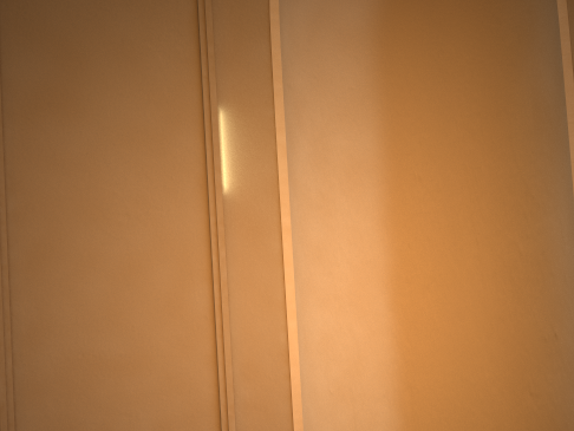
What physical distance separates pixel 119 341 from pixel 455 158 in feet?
4.65

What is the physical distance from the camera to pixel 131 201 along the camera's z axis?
3.26m

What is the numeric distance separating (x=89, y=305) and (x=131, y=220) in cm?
29

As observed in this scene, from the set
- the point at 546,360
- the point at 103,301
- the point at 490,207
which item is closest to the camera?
the point at 103,301

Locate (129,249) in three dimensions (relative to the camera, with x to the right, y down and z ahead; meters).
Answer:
(-0.48, 0.11, 3.23)

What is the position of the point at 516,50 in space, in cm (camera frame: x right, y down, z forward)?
(80, -57, 371)

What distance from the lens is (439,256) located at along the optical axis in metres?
3.78

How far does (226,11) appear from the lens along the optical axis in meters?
3.43

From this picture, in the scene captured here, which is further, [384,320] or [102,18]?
[384,320]

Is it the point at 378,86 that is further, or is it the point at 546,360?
the point at 378,86

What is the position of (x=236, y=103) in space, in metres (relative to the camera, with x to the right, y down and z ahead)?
(-0.16, -0.35, 3.38)

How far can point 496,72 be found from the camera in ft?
12.4

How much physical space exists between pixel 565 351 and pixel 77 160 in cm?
168

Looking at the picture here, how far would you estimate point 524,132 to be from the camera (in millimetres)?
3651

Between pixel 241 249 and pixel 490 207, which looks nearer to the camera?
pixel 241 249

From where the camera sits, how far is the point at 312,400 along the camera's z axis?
11.3ft

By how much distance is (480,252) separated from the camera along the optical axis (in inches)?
147

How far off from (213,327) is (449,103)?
1271 mm

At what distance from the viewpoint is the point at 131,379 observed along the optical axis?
3162 millimetres

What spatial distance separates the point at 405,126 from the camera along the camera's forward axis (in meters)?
3.87

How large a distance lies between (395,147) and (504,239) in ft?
1.73

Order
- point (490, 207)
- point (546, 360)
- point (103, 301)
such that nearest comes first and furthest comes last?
point (103, 301), point (546, 360), point (490, 207)

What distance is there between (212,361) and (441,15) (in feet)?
5.16
